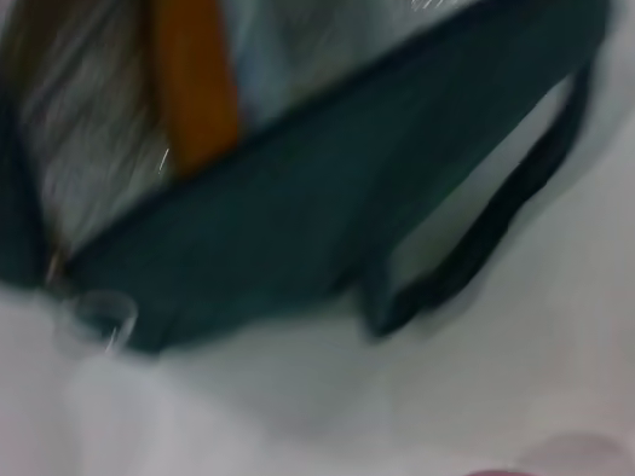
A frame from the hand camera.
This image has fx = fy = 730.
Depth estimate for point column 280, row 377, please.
Maybe 33.7 centimetres.
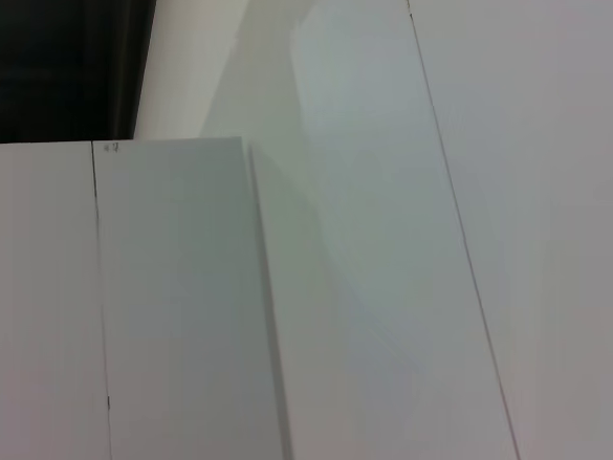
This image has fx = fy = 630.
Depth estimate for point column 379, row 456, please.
Maybe 88.7 centimetres.
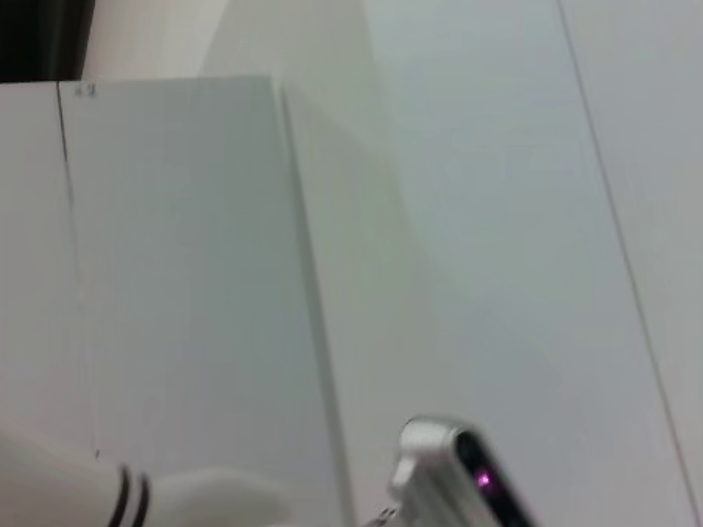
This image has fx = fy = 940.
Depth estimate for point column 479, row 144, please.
Maybe 97.8 centimetres.
